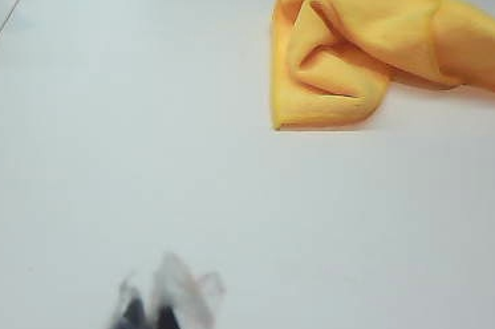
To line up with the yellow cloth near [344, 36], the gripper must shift right.
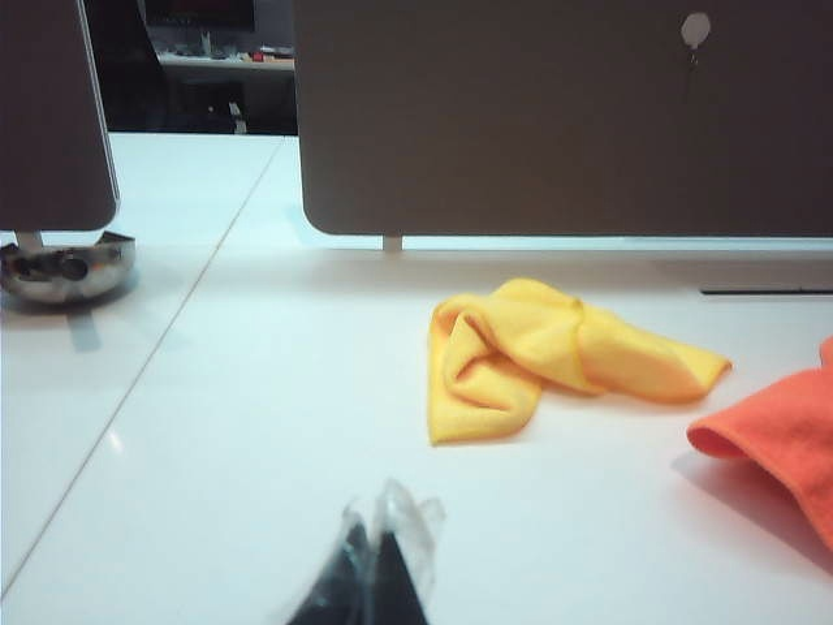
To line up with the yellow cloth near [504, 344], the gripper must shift right.
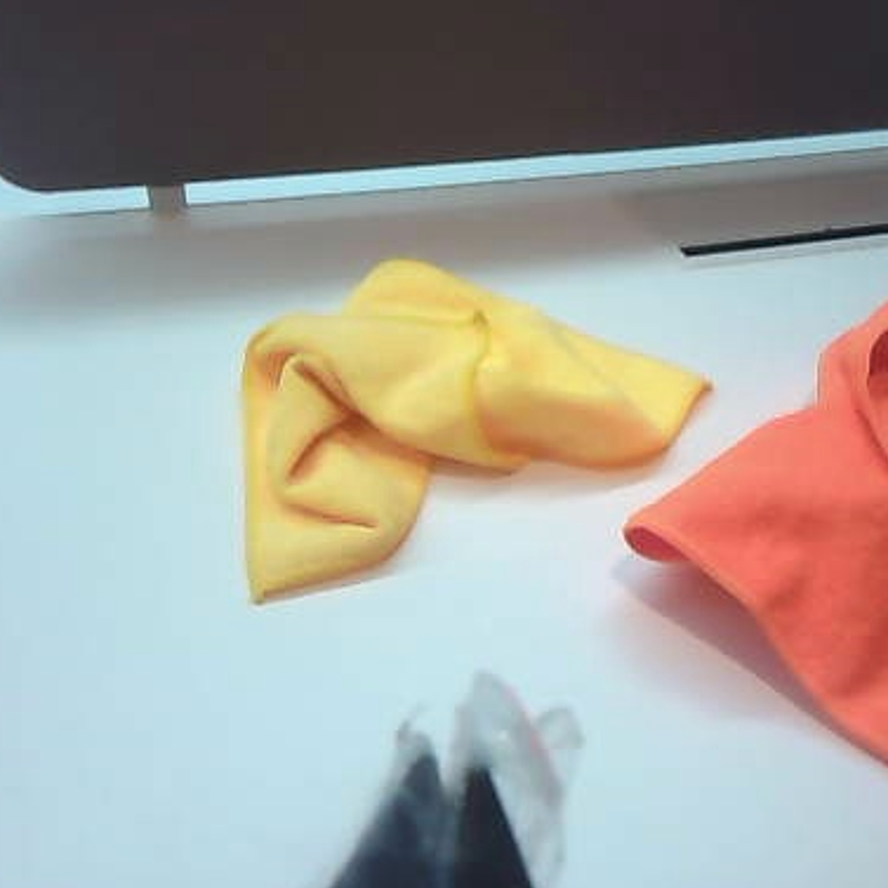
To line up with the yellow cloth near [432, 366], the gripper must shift left.
